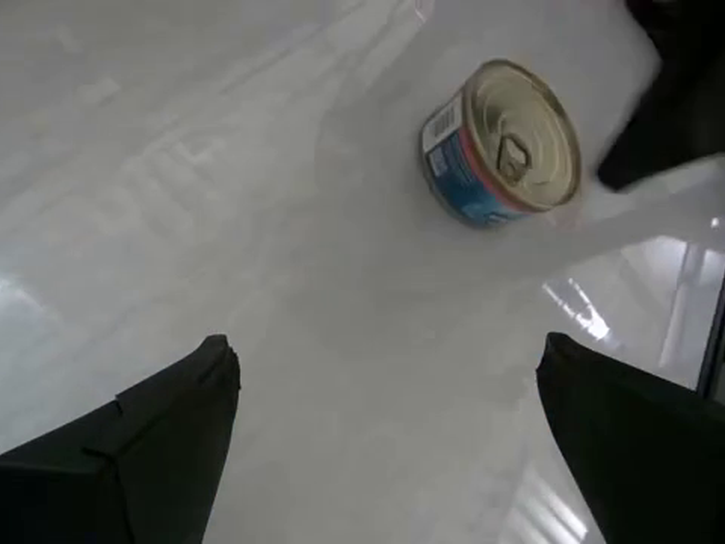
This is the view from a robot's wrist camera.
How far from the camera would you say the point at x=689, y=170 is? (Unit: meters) 0.464 m
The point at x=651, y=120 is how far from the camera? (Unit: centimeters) 19.5 cm
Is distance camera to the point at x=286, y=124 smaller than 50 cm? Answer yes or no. yes
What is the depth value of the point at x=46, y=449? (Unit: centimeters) 5.8 cm
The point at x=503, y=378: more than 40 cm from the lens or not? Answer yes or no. no
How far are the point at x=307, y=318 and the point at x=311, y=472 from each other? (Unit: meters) 0.063 m
